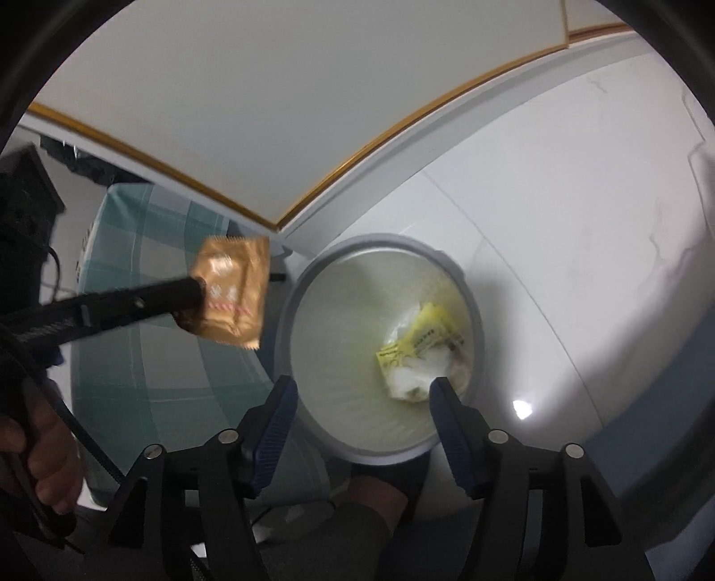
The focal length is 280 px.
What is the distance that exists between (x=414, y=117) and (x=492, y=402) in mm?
476

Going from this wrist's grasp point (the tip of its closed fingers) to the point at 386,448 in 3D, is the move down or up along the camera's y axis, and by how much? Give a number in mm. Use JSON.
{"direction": "down", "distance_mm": 82}

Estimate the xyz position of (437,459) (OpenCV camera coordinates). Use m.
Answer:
(0.117, 0.239, 0.383)

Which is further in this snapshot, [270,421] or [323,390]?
[323,390]

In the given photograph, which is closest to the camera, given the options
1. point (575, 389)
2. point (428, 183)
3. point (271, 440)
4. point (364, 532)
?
point (271, 440)

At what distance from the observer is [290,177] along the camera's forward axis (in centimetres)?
39.4

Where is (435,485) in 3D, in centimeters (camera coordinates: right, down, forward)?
(11.6, 28.4, 37.2)

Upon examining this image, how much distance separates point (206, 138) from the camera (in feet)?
0.87

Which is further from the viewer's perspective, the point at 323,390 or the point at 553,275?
the point at 553,275

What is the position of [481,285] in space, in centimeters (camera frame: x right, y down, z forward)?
(18.6, -3.9, 41.1)

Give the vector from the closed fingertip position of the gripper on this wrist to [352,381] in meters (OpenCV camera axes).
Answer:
(-0.018, 0.061, 0.237)

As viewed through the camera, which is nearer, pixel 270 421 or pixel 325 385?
pixel 270 421

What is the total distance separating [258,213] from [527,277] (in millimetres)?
450

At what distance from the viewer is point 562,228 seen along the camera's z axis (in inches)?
13.91

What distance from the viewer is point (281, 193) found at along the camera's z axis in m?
0.41

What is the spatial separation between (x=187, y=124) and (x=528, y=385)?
591mm

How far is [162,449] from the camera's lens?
0.200 feet

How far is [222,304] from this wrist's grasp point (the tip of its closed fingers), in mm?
90

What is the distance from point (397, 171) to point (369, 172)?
0.06 m

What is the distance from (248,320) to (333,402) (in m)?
0.19

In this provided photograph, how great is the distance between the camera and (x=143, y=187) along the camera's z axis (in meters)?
0.29

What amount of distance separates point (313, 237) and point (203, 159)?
0.28m

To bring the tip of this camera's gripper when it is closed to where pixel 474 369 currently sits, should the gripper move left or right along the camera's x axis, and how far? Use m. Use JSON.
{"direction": "right", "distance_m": 0.076}

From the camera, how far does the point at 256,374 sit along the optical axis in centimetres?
31.6

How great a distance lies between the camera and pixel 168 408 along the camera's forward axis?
197mm

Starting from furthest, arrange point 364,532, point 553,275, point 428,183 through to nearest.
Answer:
point 428,183 → point 553,275 → point 364,532

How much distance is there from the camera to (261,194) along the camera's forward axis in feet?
1.29
